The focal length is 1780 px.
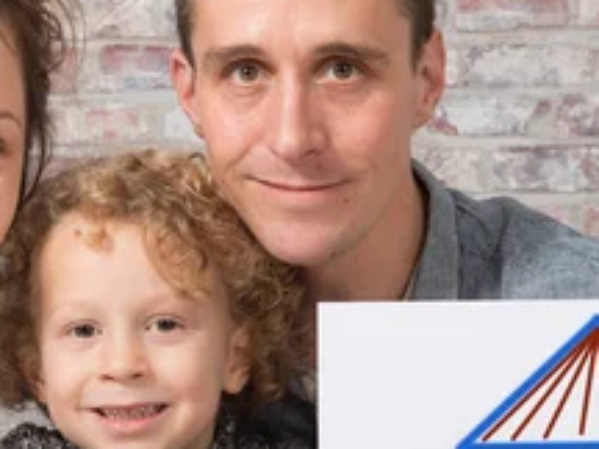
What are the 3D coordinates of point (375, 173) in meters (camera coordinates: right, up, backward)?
(0.08, 0.05, -1.85)

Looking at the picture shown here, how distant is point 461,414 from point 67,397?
0.47m

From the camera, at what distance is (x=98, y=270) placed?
1674 millimetres

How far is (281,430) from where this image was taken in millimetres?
1878

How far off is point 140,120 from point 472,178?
1.89 feet

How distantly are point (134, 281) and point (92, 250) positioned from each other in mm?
49

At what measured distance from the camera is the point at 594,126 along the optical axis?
10.2 feet

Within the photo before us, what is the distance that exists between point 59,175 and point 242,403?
1.01ft

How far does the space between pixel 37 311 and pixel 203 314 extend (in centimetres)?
16

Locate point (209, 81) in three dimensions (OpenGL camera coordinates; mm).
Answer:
(-95, 150, -1870)

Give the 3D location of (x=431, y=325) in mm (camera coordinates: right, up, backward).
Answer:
(100, -77, -1369)

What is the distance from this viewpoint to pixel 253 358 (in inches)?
70.2

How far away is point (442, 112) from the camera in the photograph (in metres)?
3.06

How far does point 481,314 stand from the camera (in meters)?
1.37

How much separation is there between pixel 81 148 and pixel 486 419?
1747mm

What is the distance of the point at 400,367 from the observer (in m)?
1.37

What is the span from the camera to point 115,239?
1.69 metres

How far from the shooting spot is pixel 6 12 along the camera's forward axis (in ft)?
5.70
